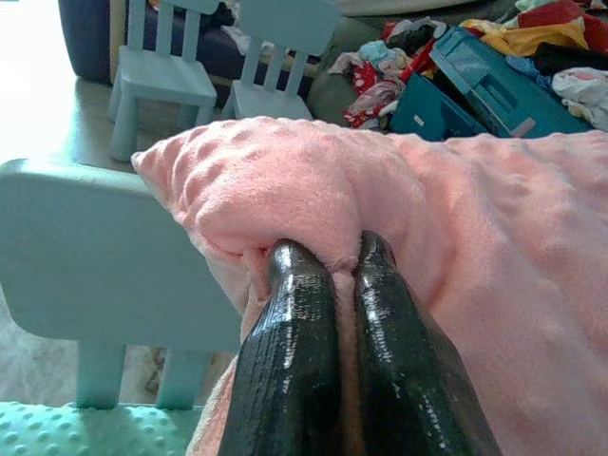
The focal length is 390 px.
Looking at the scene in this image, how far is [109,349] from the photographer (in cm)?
41.3

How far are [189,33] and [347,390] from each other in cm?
157.8

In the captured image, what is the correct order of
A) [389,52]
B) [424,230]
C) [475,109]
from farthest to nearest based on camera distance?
[389,52] > [475,109] > [424,230]

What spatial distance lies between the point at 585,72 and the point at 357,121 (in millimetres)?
604

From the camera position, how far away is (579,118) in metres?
0.81

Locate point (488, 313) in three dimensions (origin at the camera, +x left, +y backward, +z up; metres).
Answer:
(-0.050, -0.108, -0.024)

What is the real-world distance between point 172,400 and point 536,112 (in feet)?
2.85

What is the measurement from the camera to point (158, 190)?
207mm

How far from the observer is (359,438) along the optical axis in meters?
0.06

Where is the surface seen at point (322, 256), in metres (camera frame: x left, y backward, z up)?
(-0.003, -0.082, -0.006)

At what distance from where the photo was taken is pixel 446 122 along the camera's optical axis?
99.3cm

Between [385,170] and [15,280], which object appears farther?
[15,280]

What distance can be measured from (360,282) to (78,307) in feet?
1.25

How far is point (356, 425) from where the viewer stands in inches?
2.53

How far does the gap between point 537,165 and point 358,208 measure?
0.13 meters

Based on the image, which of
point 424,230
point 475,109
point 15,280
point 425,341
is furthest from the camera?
point 475,109

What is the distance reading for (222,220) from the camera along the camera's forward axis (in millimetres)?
111

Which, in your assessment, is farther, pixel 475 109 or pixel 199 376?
pixel 475 109

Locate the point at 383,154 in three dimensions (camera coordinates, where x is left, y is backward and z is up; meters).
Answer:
(-0.027, -0.143, 0.027)

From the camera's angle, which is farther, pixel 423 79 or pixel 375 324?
pixel 423 79

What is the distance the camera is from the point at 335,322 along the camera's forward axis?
67mm

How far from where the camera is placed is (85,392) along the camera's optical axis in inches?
17.41

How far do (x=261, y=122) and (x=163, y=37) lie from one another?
1.46 m
